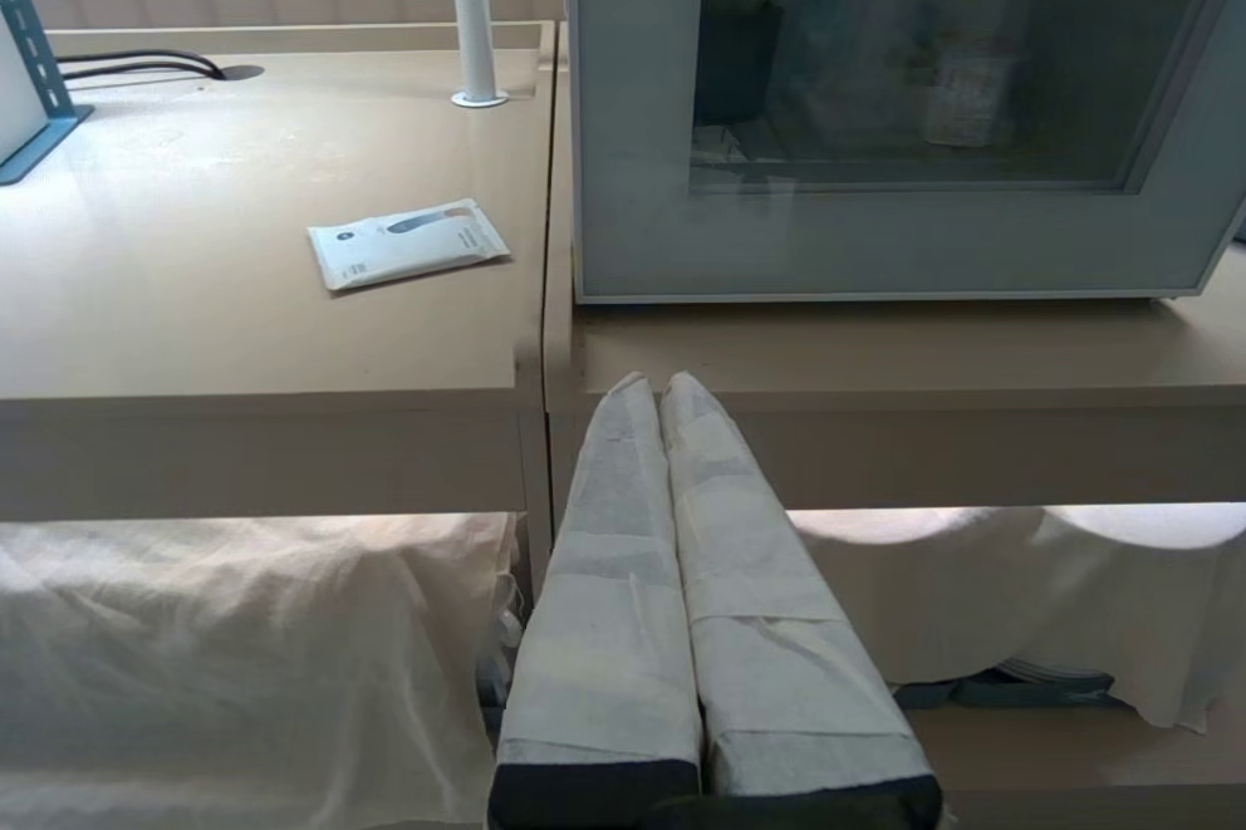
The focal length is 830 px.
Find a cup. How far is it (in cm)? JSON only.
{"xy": [962, 87], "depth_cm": 41.6}
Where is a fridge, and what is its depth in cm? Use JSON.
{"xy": [888, 251], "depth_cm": 47.3}
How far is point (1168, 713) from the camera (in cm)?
75.8
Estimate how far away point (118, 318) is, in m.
0.506
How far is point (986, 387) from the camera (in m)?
0.453
